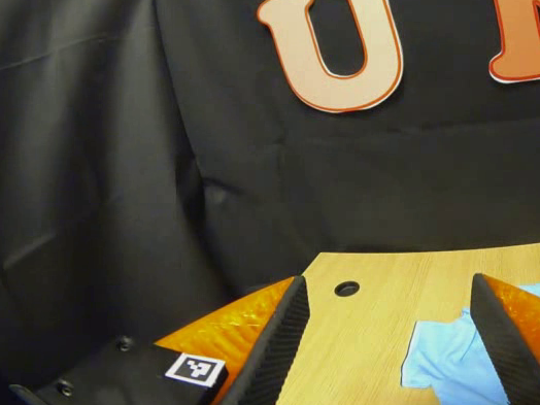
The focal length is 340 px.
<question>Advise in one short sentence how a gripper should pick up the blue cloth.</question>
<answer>Pinch a raised fold of the fabric between the fingers and lift it gently.</answer>
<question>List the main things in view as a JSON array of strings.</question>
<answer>["light blue cloth", "wooden tabletop", "round black hole or cap in the tabletop", "black fabric backdrop", "large orange-edged letters", "gripper fingers with orange sides", "black and white square marker"]</answer>
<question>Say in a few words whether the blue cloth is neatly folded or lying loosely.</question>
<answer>lying loosely</answer>
<question>How far apart are the spot at pixel (409, 116) and the black cloth wall at (449, 145) in real space, point to point, in inches?</question>
<answer>4 in</answer>
